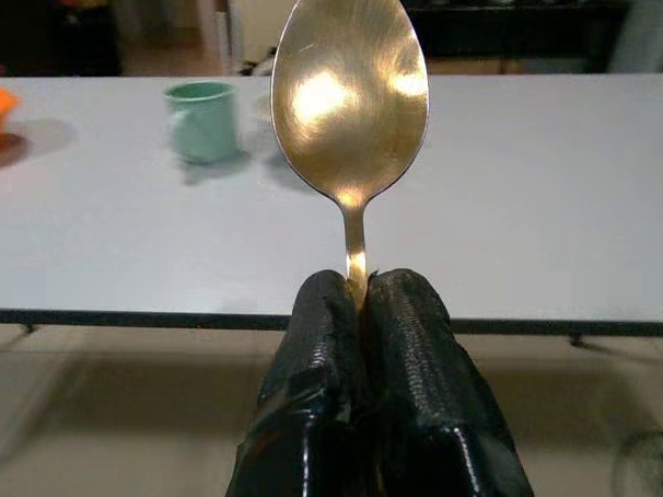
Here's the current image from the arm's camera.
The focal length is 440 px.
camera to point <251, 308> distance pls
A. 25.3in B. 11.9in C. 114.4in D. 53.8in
B
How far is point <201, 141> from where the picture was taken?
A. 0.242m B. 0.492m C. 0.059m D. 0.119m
B
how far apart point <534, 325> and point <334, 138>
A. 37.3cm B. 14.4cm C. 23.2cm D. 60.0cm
C
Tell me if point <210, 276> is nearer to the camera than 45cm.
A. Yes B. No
A
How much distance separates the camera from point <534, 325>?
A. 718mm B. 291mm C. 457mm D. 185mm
B
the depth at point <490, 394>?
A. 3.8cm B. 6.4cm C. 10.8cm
B
